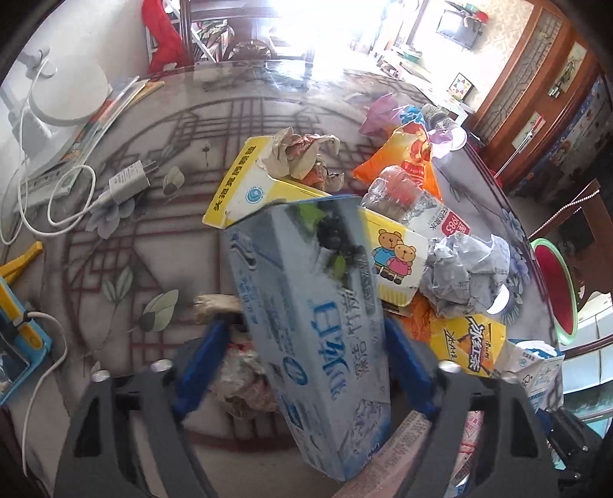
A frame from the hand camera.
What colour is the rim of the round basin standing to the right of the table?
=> The rim of the basin is green.
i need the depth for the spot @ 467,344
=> 14.0 cm.
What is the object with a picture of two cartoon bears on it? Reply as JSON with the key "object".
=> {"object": "yellow and white package"}
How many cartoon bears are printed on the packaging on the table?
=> Two bears
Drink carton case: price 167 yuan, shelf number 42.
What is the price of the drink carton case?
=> The drink carton case costs 167 yuan.
